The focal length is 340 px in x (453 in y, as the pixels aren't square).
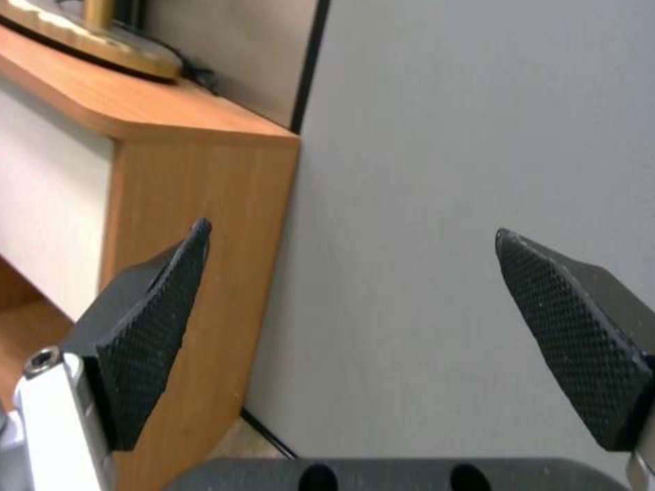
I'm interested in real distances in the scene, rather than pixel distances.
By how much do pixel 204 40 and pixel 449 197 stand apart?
45.8 centimetres

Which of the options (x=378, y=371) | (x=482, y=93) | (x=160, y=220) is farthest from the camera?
(x=378, y=371)

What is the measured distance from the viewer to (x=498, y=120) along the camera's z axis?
417 mm

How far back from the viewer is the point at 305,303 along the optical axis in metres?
0.555

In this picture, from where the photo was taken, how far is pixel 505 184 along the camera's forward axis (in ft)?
1.381

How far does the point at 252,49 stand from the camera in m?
0.548

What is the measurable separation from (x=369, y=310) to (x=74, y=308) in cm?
36.0

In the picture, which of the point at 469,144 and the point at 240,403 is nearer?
the point at 469,144

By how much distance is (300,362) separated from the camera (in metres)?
0.569

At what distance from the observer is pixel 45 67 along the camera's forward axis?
0.916 ft

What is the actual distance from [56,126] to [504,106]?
460 mm

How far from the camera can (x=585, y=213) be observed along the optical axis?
1.279ft

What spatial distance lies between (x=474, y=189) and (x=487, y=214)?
29 millimetres

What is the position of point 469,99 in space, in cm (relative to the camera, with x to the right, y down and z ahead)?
(18.1, -14.0, 42.8)

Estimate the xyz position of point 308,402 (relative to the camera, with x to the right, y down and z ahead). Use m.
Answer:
(-0.033, 0.200, 0.570)

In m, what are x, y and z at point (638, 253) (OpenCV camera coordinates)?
(0.349, 0.006, 0.374)

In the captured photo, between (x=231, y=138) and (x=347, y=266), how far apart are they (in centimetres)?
23.1

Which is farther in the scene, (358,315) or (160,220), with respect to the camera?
(358,315)

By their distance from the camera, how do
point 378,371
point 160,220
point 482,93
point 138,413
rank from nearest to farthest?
point 138,413
point 160,220
point 482,93
point 378,371

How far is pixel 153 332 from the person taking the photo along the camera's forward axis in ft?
0.287

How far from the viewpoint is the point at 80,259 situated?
275mm

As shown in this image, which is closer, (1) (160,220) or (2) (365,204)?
(1) (160,220)

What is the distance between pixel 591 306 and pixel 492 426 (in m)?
0.443
